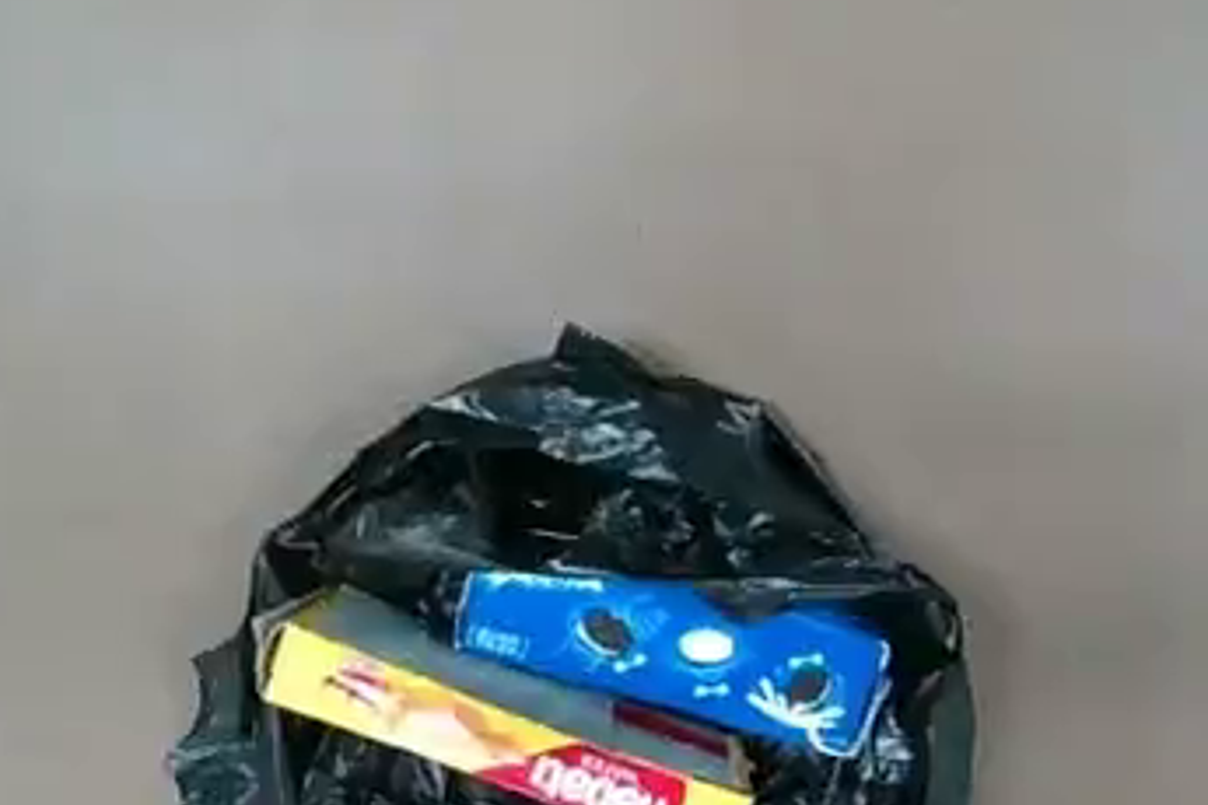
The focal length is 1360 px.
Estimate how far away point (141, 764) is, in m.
0.64
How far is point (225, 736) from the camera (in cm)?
62.4
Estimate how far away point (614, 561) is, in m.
0.52
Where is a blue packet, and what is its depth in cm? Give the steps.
Position in the image: (800, 680)
Edges: (468, 585), (880, 698)
Apparent span = sqrt((880 - 468)^2 + (698 - 585)^2) = 427 px
True span ≈ 17.6 cm
Distance = focal length * true span / apparent span = 1360 * 17.6 / 427 = 56.1 cm
